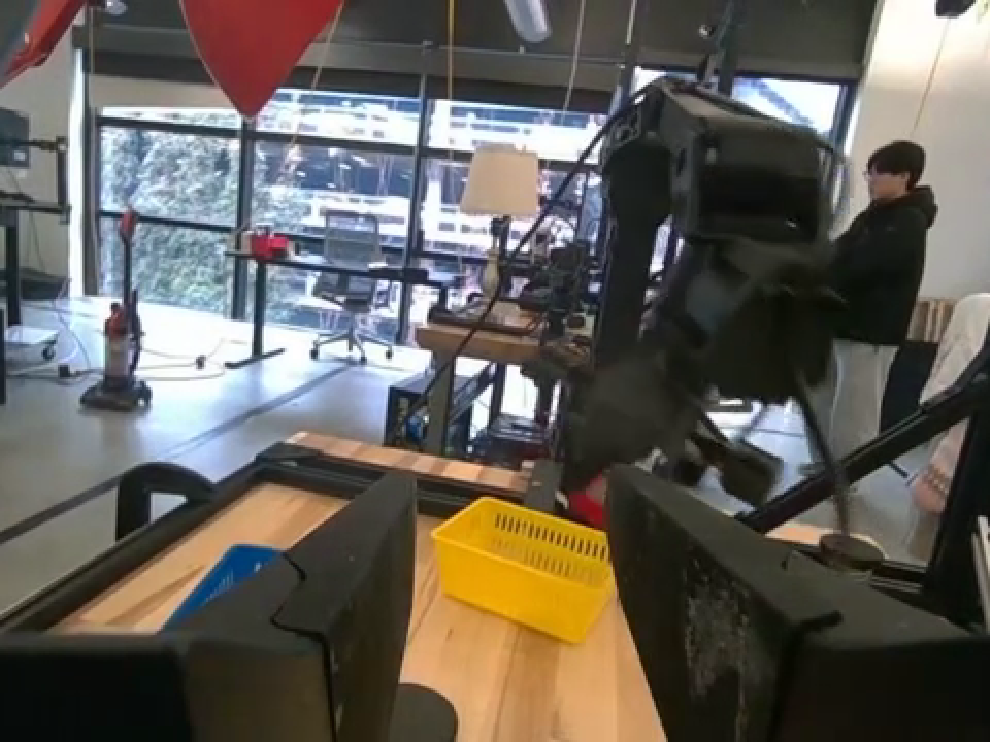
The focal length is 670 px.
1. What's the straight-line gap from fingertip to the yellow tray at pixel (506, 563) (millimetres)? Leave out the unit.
446
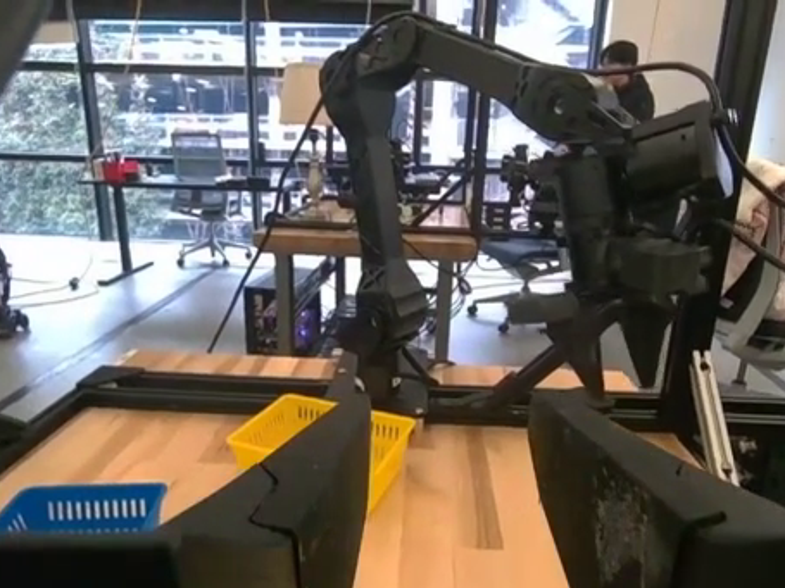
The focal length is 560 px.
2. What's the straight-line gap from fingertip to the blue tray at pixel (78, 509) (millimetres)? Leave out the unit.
441
